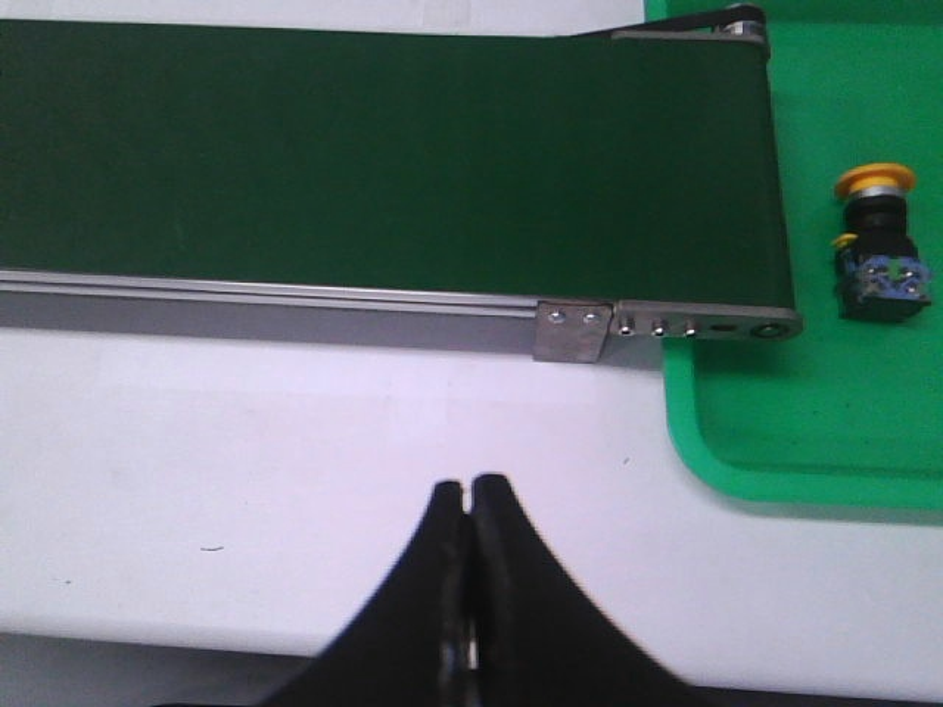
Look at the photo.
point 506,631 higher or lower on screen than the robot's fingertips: lower
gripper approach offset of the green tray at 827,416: 22 cm
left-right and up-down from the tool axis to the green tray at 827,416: right by 17 cm / down by 9 cm
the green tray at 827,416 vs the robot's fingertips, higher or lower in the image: higher
